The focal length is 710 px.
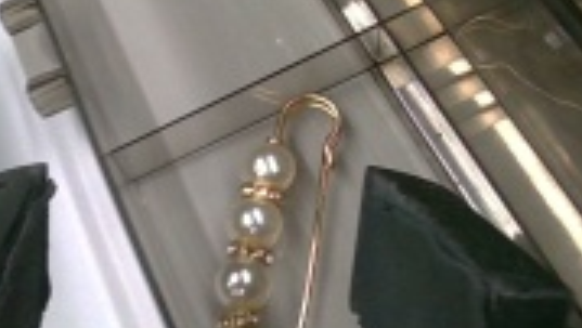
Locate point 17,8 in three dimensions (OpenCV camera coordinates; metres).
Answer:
(-0.067, -0.039, 0.166)

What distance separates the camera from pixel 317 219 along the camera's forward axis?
16.5cm

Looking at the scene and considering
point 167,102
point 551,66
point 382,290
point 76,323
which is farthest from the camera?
point 167,102

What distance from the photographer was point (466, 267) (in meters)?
0.077

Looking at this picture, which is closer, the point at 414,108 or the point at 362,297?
the point at 362,297

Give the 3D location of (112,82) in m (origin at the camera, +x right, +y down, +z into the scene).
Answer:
(-0.046, -0.021, 0.179)

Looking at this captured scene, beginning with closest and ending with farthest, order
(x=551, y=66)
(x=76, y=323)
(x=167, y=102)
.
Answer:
(x=551, y=66), (x=76, y=323), (x=167, y=102)

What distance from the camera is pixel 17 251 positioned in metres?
0.076

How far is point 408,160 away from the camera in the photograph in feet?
0.560

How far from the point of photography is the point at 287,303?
0.157 m

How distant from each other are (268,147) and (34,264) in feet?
0.300

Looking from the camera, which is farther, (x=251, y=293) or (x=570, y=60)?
(x=251, y=293)

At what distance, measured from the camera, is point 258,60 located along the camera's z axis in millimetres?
181

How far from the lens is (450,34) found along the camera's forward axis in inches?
6.95

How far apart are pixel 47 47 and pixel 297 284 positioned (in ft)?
0.265

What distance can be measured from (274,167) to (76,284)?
0.177ft

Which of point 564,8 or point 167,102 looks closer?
point 564,8

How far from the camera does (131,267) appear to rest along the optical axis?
0.525 ft

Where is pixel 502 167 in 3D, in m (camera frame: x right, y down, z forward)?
(0.044, 0.001, 0.167)

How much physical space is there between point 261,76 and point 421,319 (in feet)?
0.338

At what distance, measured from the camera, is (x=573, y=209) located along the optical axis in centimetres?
16.3

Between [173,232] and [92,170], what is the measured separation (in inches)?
1.04
